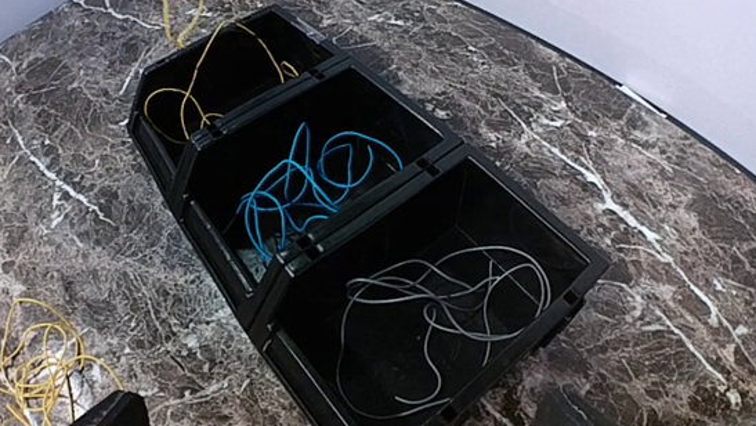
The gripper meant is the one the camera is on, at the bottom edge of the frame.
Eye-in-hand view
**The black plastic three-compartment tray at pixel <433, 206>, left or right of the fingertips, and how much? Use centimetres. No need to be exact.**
right: 6 cm

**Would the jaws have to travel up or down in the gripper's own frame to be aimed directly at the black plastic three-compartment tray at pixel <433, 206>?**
down

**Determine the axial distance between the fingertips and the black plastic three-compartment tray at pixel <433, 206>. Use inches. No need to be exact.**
8 in

